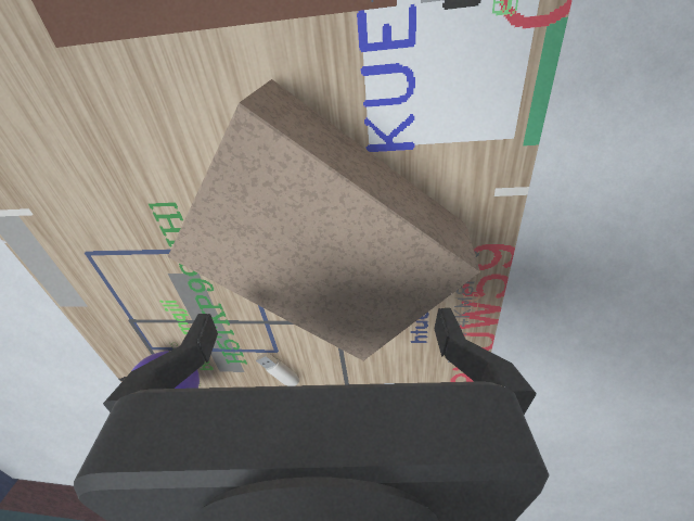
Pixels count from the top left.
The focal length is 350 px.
The box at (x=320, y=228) vs. the plug — which is nearer the gripper?
=> The box
The spot at (x=154, y=269) vs. the spot at (x=368, y=302) — which is nearer the gripper?
=> The spot at (x=368, y=302)
how far in front of the tool tip is the spot at (x=16, y=343), along the approach
[centimeters]
=> 9.7 centimetres
How far is the spot at (x=16, y=343) laterally from where the fingertips are (centimeters)?
=> Left: 28.7 centimetres
